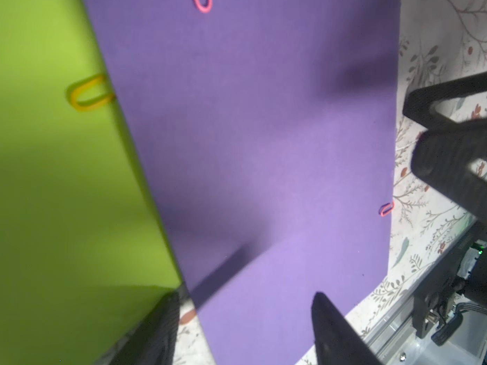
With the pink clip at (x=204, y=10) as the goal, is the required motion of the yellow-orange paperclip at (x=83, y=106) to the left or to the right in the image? right
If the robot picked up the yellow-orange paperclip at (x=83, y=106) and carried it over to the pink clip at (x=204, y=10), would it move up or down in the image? up
